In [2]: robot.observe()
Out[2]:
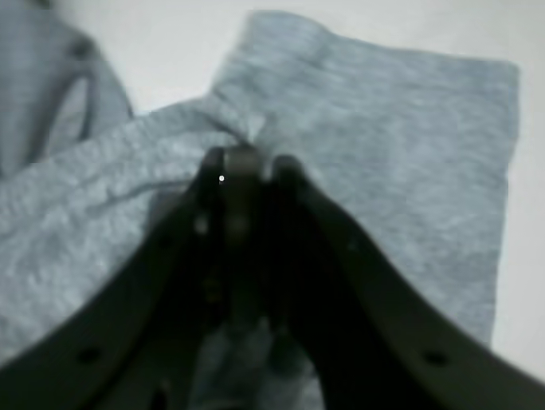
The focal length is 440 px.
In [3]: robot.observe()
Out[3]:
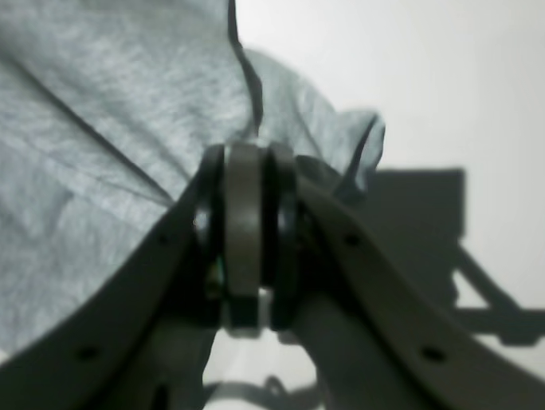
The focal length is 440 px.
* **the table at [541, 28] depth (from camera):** 19 cm
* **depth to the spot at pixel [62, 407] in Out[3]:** 5 cm
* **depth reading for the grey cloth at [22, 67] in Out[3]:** 20 cm
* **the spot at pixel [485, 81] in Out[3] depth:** 20 cm
